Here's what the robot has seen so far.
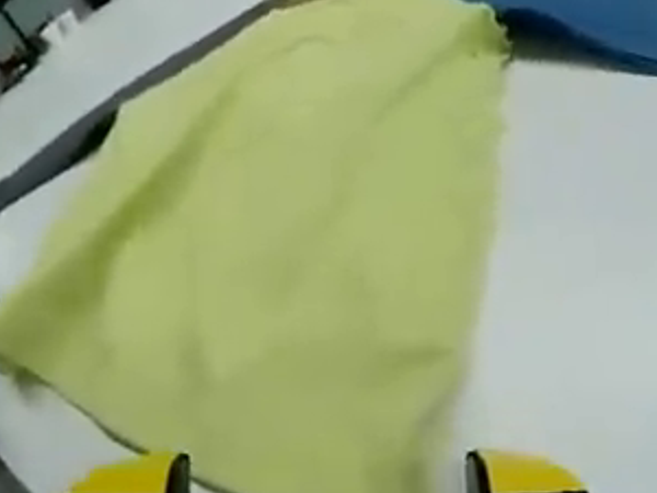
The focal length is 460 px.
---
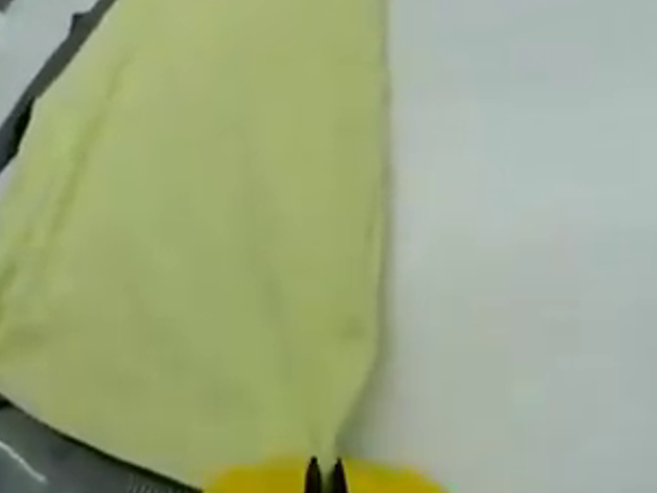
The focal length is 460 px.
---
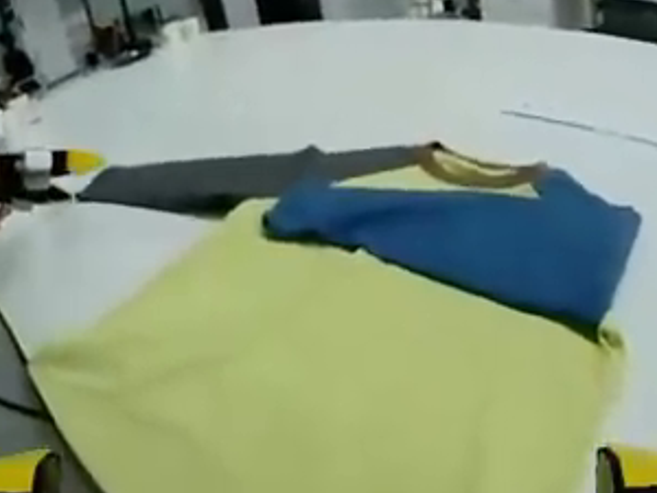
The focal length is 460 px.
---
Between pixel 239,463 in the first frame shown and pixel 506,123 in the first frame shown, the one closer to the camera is pixel 239,463 in the first frame shown.
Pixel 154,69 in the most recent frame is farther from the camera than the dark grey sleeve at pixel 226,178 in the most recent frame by 75.0 cm.
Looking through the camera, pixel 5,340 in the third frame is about 35.2 cm away.
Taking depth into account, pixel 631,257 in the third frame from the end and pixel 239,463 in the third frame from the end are 15.0 cm apart.
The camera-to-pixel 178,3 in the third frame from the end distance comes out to 68.6 cm.
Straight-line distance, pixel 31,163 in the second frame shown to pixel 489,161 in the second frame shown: 35.3 cm.
